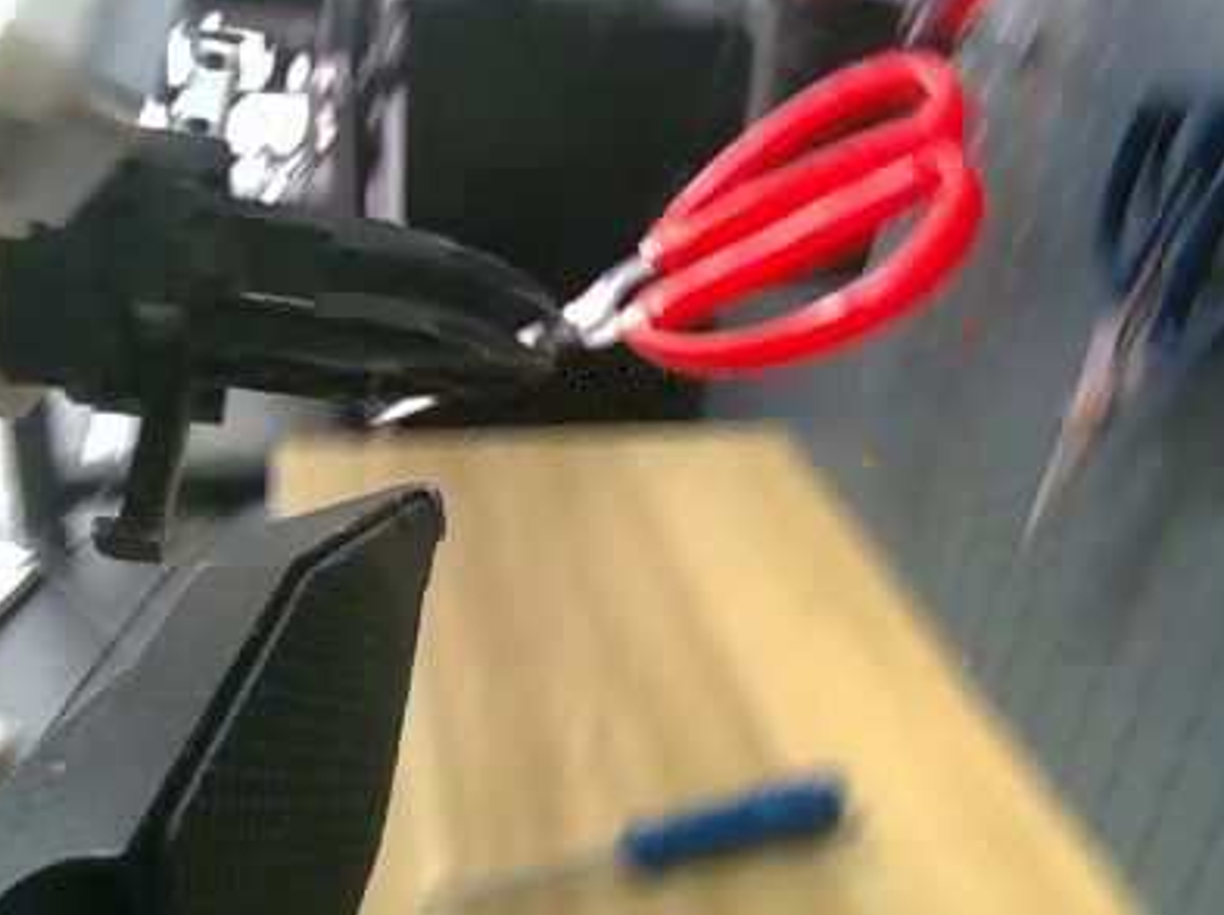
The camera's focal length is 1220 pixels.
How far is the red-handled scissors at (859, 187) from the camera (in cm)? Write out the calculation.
Physical size ≈ 8.5 cm
Edge pixels: (679, 368), (961, 86)
Apparent size = √((961 - 679)² + (368 - 86)²) = 399 px
Depth = focal length · physical size / apparent size = 1220 · 8.5 / 399 = 26.0 cm
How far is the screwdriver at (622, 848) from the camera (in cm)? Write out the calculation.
Physical size ≈ 15.0 cm
Edge pixels: (441, 890), (844, 797)
Apparent size = √((844 - 441)² + (890 - 797)²) = 414 px
Depth = focal length · physical size / apparent size = 1220 · 15.0 / 414 = 44.2 cm
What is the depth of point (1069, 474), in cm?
45.8
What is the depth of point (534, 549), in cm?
60.1
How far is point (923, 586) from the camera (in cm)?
57.4
